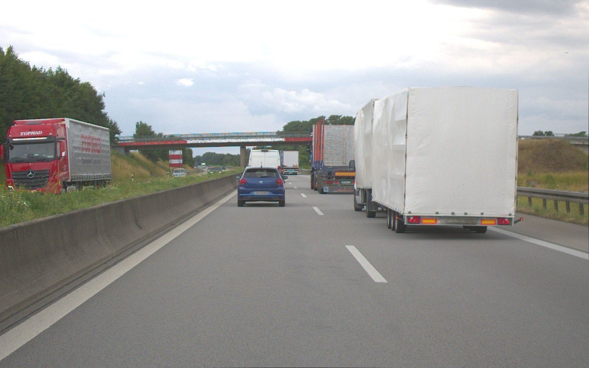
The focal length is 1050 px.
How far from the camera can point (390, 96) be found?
1065 inches

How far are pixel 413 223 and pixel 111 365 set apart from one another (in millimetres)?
14647

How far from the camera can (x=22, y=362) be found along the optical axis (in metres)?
7.95

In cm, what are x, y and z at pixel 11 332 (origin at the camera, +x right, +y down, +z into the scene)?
(-250, 135, 936)

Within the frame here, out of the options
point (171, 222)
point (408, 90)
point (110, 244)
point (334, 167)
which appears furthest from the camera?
point (334, 167)

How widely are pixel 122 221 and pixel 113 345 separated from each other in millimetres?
9503

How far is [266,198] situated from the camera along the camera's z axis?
36025mm

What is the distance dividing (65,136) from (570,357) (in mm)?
43566

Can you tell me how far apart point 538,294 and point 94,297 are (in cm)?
506

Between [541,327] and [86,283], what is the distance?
5872 mm

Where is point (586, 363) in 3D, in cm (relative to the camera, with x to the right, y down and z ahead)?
(221, 137, 790)

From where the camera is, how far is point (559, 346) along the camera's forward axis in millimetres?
8739

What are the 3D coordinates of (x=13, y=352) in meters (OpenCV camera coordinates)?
(-2.23, 1.37, 8.40)

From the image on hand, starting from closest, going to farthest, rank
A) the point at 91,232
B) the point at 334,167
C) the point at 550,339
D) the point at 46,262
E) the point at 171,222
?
the point at 550,339 < the point at 46,262 < the point at 91,232 < the point at 171,222 < the point at 334,167

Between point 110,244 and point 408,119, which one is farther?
point 408,119

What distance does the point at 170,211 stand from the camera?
25.3 m

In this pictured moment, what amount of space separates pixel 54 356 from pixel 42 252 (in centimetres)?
413

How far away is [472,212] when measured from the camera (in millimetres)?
19657

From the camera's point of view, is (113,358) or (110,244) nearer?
(113,358)

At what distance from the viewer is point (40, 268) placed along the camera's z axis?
39.2 ft

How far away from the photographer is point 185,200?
95.7ft

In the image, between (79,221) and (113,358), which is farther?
(79,221)

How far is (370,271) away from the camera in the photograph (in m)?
14.6
